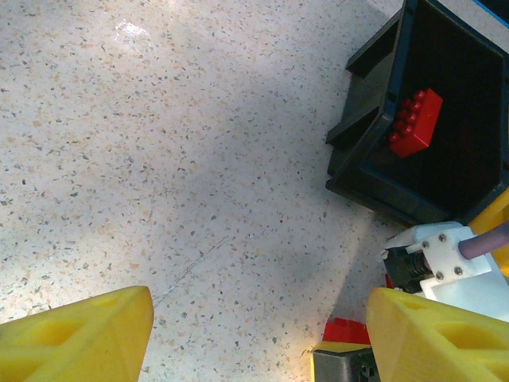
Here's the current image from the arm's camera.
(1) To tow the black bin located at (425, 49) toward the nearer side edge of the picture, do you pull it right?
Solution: yes
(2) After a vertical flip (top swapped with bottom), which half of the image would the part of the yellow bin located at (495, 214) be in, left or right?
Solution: right
